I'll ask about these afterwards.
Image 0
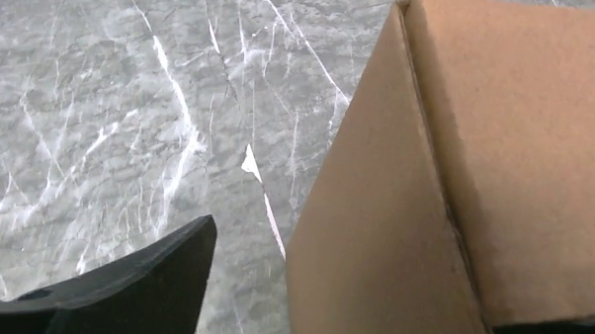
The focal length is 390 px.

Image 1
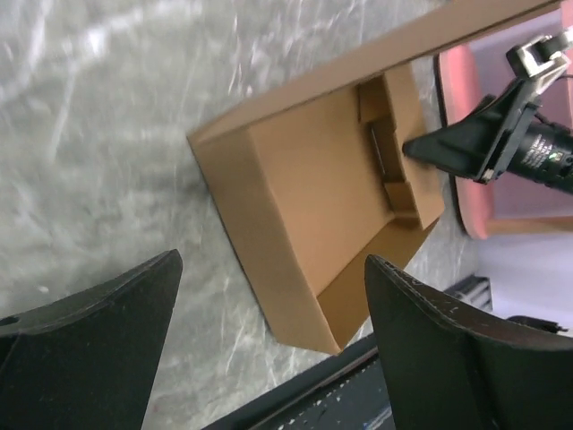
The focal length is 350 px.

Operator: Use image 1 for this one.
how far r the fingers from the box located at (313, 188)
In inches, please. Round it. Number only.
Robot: 8
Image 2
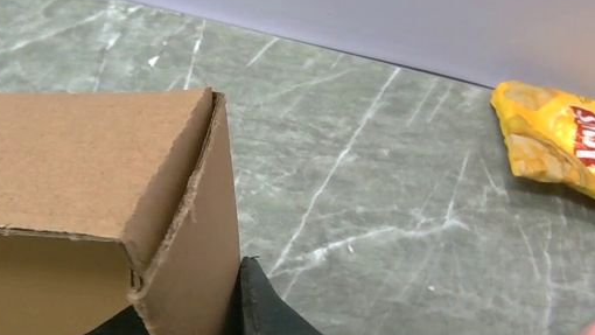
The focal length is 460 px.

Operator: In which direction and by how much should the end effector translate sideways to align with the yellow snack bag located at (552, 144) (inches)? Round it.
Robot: 12 to the right
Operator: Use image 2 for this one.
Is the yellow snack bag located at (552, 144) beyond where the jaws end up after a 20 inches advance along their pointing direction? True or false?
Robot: False.
